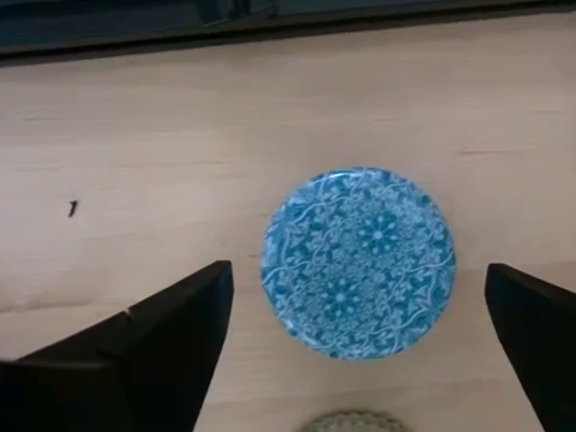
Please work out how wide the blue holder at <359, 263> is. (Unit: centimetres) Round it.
6

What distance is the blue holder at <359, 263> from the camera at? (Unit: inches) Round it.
5

